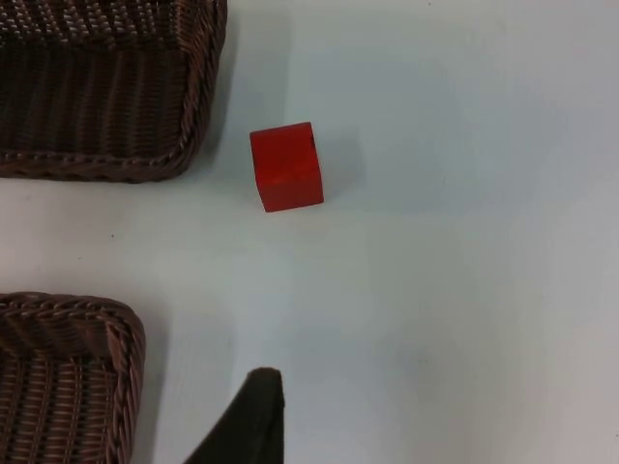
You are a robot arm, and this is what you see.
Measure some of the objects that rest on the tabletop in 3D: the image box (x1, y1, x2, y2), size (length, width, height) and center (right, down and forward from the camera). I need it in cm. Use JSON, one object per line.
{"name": "red cube", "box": [251, 123, 324, 212], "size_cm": [4.9, 4.9, 4.9], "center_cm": [-1.6, -4.8, 47.3]}

